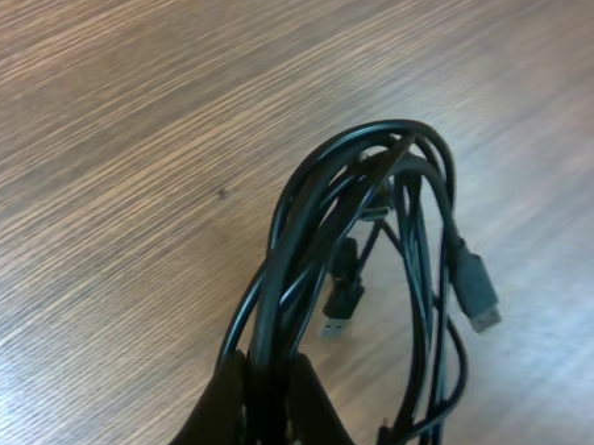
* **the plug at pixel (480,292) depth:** 0.173 m
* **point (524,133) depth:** 0.275 m
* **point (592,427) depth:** 0.263 m
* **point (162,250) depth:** 0.202 m
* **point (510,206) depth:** 0.265 m
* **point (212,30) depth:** 0.223 m
